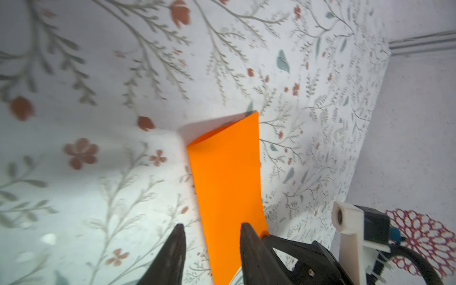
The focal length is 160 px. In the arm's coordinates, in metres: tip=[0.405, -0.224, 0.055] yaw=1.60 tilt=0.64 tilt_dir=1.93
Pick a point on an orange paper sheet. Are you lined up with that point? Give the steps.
Orange paper sheet: pixel (224, 153)
Going straight down, the gripper lands at: (175, 189)
Offset right in the image ≈ 0.052 m
Offset up in the image ≈ 0.021 m
Image right, in the arm's axes = (cos(yaw), sin(yaw)) = (cos(1.60), sin(1.60)) = (-0.029, 1.000)
Image up, in the arm's axes = (-sin(yaw), cos(yaw)) = (-1.000, -0.029)
Move = offset right * image right + offset up * image up = 0.052 * (-0.029, 1.000) + 0.021 * (-1.000, -0.029) = (-0.023, 0.051) m
Goal = tip + move = (0.405, -0.224) + (-0.023, 0.051) = (0.382, -0.173) m
Distance to move = sqrt((-0.023)^2 + 0.051^2) = 0.056 m
Lined up (within 0.02 m)? 0.056 >= 0.02, so no
